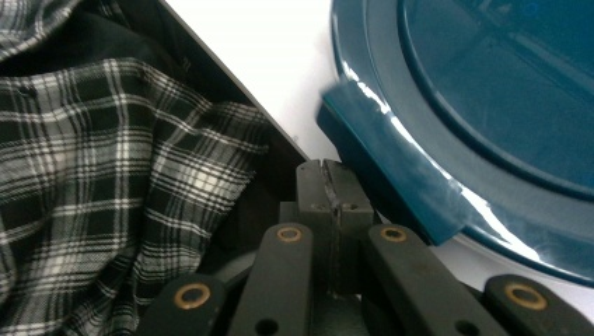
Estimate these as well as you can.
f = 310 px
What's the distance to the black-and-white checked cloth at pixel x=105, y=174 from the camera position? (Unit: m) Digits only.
0.231
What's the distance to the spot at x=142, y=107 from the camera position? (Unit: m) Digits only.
0.246
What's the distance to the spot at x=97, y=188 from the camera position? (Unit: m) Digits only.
0.229
